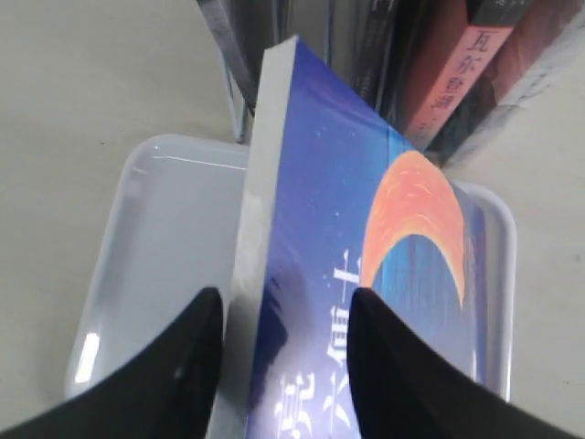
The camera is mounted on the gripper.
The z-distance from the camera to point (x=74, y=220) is 31.6 cm.
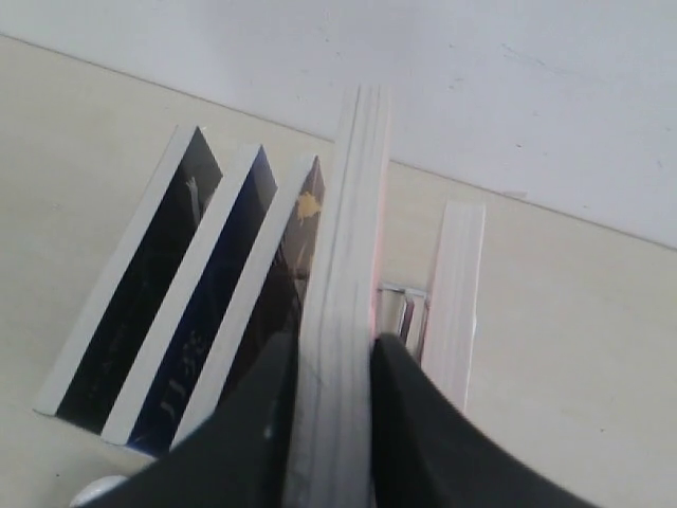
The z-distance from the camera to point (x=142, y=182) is 51.3 cm.
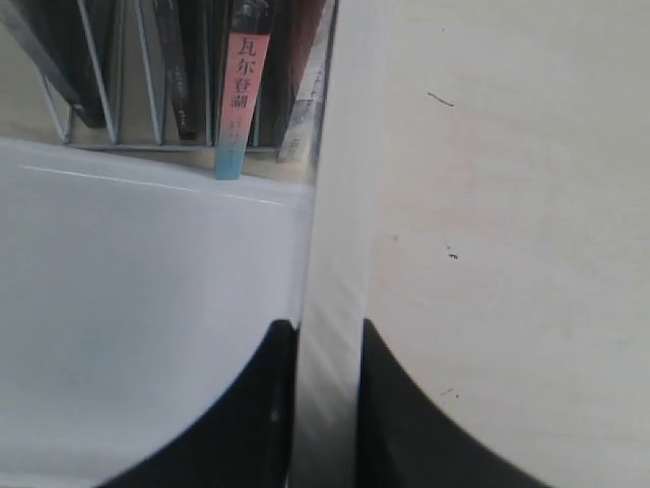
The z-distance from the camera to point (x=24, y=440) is 29.0 cm.
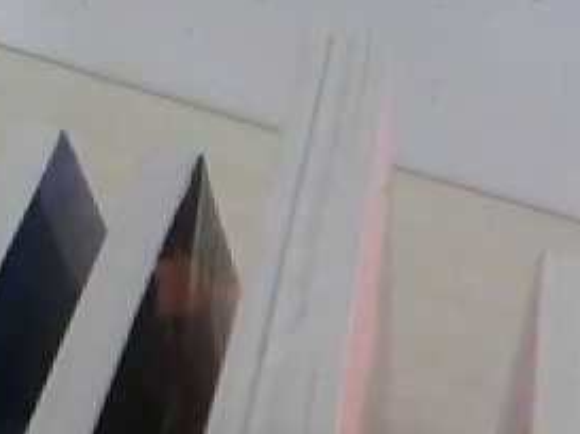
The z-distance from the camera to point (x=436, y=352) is 40.9 cm.
